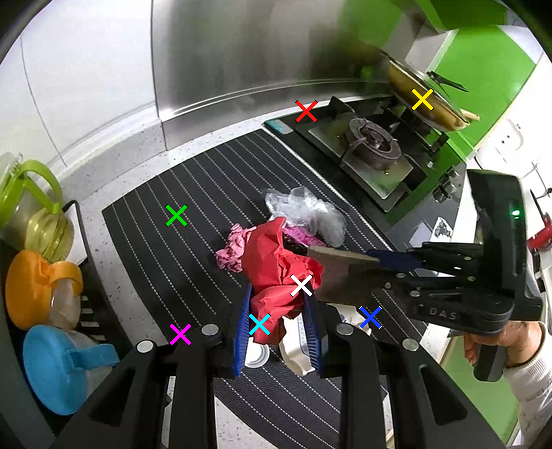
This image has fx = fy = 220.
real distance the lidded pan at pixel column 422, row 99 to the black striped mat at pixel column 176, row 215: 634 mm
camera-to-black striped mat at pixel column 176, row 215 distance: 255 mm
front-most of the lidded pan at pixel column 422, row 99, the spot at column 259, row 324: The spot at column 259, row 324
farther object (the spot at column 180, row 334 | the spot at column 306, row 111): The spot at column 306, row 111
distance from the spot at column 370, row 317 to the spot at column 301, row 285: 187 mm
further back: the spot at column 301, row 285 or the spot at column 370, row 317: The spot at column 370, row 317
